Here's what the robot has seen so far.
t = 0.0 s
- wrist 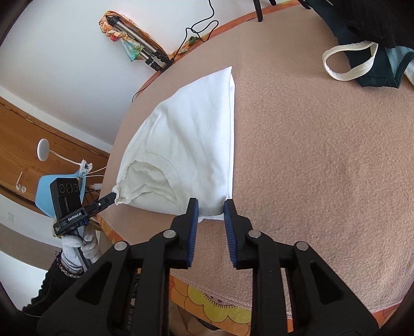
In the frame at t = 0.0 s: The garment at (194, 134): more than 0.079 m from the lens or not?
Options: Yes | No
Yes
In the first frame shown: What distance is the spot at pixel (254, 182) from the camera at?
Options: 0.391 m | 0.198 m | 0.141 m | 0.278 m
0.141 m
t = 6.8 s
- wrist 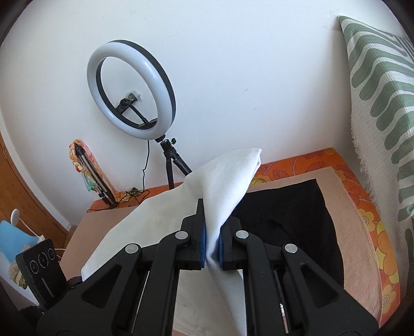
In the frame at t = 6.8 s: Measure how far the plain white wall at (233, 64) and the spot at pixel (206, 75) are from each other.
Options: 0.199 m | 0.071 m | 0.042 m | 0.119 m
0.071 m
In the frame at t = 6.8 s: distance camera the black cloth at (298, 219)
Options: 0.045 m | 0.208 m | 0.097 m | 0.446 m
0.208 m
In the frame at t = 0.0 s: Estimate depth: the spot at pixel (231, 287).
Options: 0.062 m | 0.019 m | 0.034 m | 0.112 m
0.112 m
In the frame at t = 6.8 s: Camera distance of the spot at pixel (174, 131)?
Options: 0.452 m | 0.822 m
0.452 m
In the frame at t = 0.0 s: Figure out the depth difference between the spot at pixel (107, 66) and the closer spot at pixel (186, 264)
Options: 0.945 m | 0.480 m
0.480 m
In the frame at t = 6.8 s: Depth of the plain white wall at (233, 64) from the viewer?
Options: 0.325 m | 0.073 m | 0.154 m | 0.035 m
0.325 m
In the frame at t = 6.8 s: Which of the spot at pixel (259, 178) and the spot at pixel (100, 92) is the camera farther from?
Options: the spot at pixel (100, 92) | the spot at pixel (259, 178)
the spot at pixel (259, 178)
